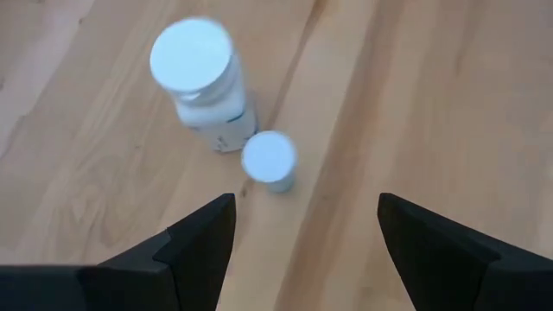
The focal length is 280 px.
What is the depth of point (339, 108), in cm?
20.4
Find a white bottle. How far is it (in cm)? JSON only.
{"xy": [194, 60], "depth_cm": 12.7}
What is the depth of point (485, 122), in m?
0.194
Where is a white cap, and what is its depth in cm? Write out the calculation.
Position in the image: (270, 155)
Edge pixels: (242, 161), (296, 161)
Span in the image = 296 - 242 = 54 px
Real span ≈ 2.6 cm
Depth = focal length × real span / span in the image = 280 × 2.6 / 54 = 13.5 cm
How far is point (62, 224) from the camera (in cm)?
19.9
